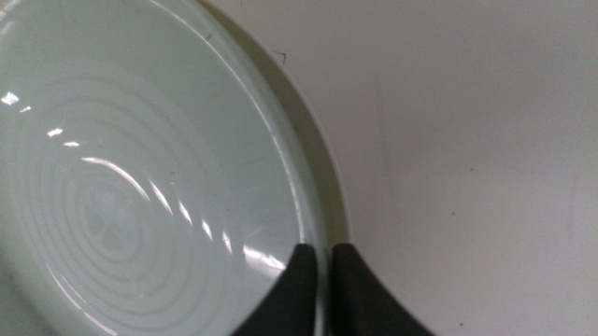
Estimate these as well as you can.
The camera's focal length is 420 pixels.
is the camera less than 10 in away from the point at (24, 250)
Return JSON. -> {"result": true}
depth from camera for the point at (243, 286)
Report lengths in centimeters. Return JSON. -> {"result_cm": 9.2}
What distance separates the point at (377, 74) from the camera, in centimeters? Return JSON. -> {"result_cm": 14.3}
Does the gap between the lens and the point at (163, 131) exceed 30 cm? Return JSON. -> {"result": false}
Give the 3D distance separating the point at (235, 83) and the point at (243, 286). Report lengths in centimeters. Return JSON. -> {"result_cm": 6.7}
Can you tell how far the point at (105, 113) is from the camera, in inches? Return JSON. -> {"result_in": 5.9}
